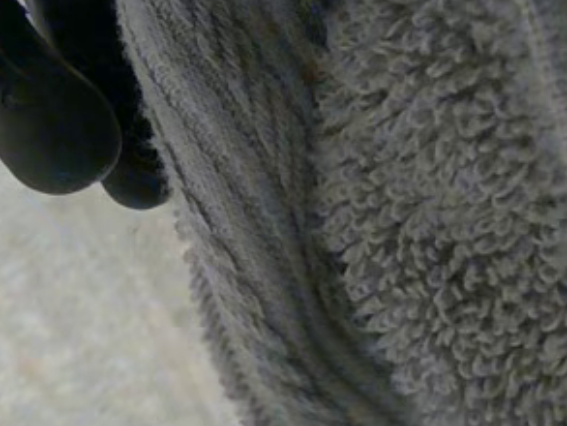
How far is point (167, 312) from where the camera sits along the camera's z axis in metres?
0.664

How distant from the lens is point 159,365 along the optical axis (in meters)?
0.656

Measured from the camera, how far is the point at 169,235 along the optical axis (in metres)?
0.670

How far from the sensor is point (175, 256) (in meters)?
0.672

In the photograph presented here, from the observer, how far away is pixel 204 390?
0.671 metres

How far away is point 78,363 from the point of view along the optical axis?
62.7 cm

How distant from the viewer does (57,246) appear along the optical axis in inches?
24.74
